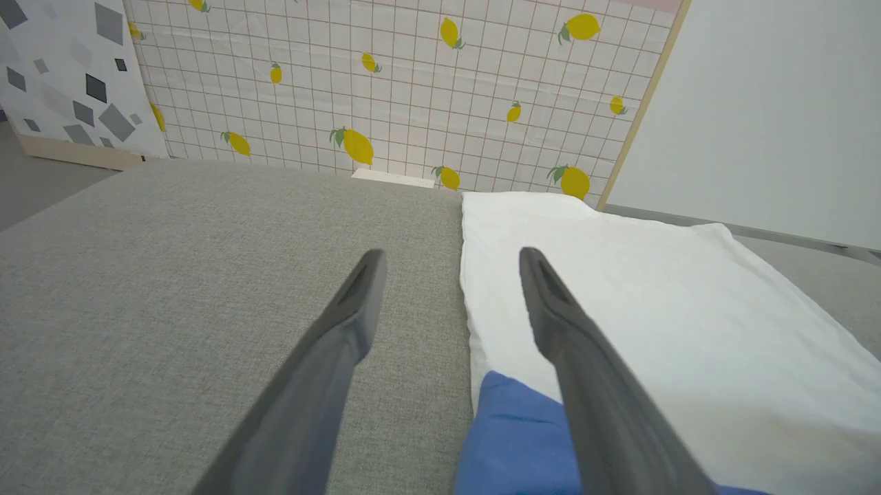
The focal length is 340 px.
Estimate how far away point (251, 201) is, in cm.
33.9
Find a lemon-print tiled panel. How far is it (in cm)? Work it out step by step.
Position in the image: (413, 89)
Edge pixels: (152, 103), (641, 103)
Apparent size = 641 - 152 = 489 px
Physical size ≈ 126.0 cm
Distance = focal length * physical size / apparent size = 340 * 126.0 / 489 = 87.6 cm
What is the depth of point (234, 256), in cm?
26.6
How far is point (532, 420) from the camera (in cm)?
16.7
